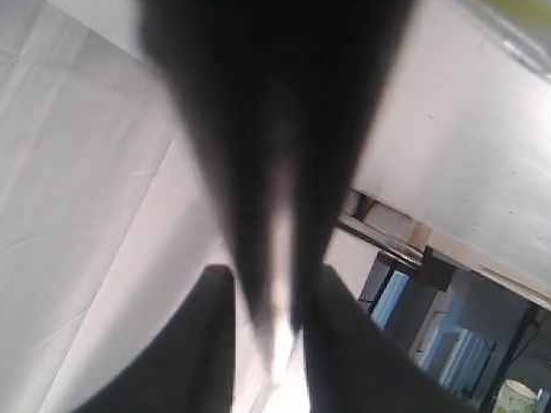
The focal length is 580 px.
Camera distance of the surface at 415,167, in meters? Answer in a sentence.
The surface at 415,167 sits about 0.342 m away.

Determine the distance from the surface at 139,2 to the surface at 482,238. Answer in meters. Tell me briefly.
Straight line: 0.415 m.

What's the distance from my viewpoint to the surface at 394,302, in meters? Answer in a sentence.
It's roughly 3.336 m from the lens.

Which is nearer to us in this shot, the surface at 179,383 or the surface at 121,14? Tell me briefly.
Going with the surface at 179,383.

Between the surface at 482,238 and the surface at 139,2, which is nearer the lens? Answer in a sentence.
Pretty sure it's the surface at 139,2.

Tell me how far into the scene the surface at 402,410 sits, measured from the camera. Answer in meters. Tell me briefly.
About 0.072 m.

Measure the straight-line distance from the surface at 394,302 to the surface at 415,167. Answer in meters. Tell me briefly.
Roughly 3.099 m.

